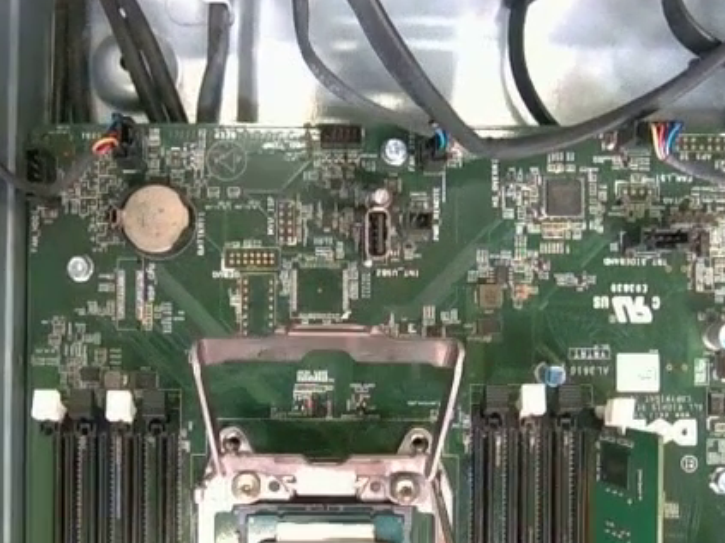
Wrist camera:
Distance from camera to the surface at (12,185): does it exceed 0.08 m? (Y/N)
Y.
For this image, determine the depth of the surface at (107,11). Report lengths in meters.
0.219 m.
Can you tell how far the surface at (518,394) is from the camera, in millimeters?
191 mm.
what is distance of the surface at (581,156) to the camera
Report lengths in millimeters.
214 mm.
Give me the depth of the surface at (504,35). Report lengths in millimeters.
229 mm.
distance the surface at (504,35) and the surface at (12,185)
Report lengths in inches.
6.2 in.
